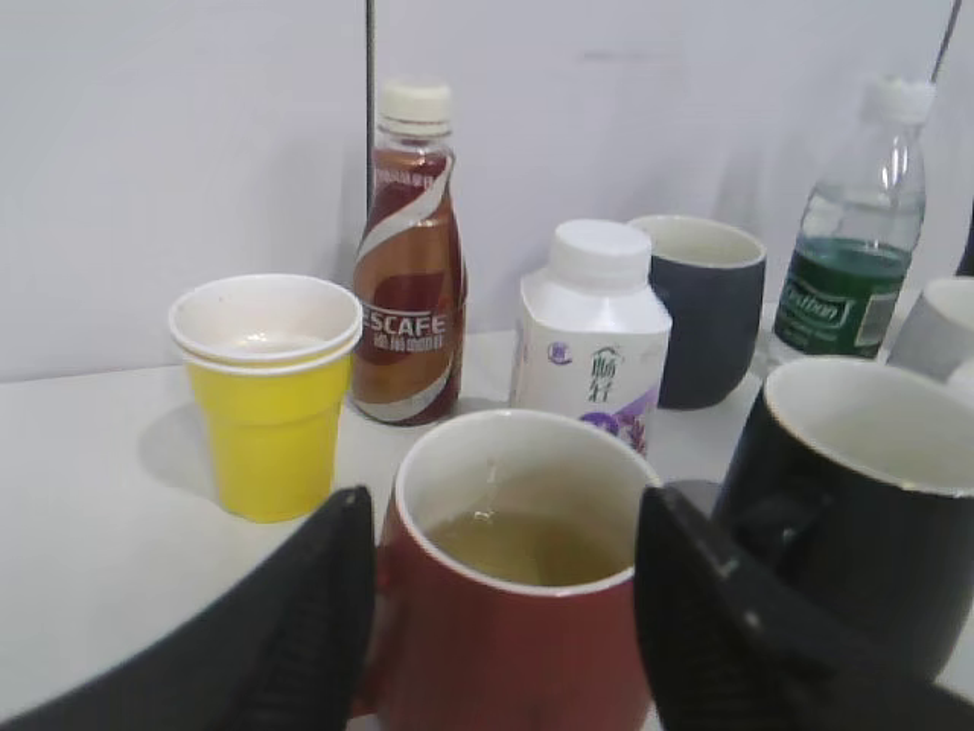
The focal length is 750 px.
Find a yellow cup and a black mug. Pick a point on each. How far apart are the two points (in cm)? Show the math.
Yellow cup: pixel (271, 411), depth ~ 27.4 cm
Black mug: pixel (697, 267), depth ~ 37.4 cm
Offset across the image ~ 19.4 cm
Depth offset = 37.4 - 27.4 = 10.0 cm
Distance = sqrt(offset across the image**2 + depth offset**2) = sqrt(19.4**2 + 10.0**2) = 21.8 cm
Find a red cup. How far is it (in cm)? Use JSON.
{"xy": [478, 651], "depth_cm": 18.3}
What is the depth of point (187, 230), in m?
0.38
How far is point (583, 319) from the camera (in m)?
0.28
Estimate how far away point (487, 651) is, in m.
0.18
